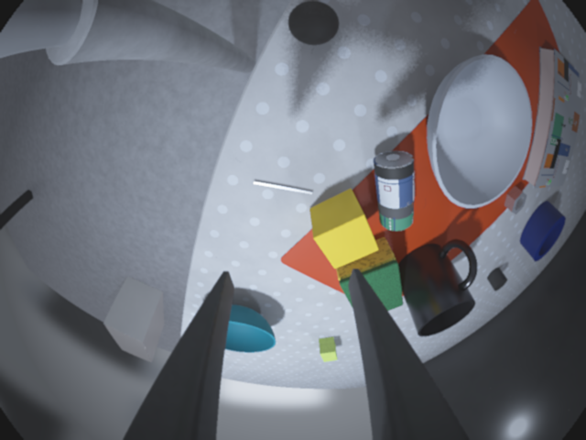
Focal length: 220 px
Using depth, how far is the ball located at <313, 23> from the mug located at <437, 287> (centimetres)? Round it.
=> 25
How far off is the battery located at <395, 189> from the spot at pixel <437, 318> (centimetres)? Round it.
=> 19
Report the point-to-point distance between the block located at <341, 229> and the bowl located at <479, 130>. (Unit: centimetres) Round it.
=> 17
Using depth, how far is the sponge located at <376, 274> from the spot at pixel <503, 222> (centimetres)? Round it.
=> 24
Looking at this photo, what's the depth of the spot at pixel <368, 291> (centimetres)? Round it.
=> 8
